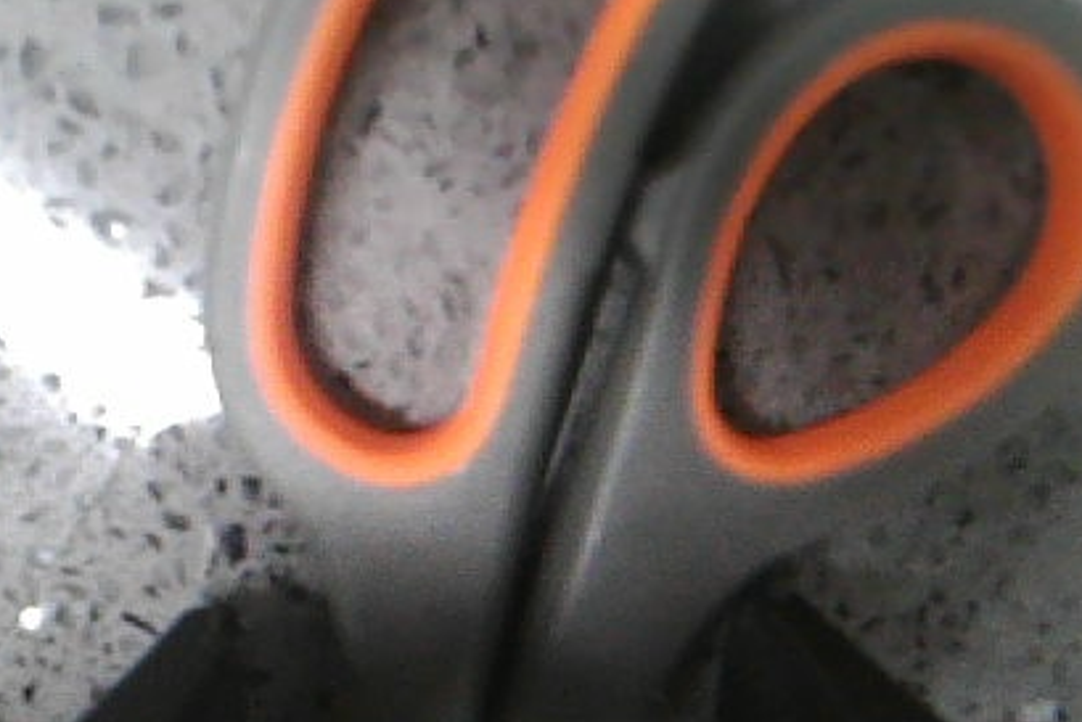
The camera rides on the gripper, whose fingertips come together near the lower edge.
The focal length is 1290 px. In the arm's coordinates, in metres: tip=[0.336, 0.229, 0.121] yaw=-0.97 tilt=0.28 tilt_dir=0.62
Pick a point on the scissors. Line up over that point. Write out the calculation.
Scissors: at (506, 501)
Where the gripper would land: (496, 687)
Gap right in the image ≈ 0.001 m
Gap up in the image ≈ 0.017 m
Image right, in the arm's axes = (cos(yaw), sin(yaw)) = (cos(-0.97), sin(-0.97)) = (0.565, -0.825)
Image up, in the arm's axes = (-sin(yaw), cos(yaw)) = (0.825, 0.565)
Move = gap right · image right + gap up · image up = 0.001 · (0.565, -0.825) + 0.017 · (0.825, 0.565) = (0.015, 0.009) m
Target = tip + move = (0.336, 0.229) + (0.015, 0.009) = (0.351, 0.238) m
Distance to move = √(0.015² + 0.009²) = 0.017 m
Lined up already (within 0.02 m)? 0.017 < 0.02, so yes
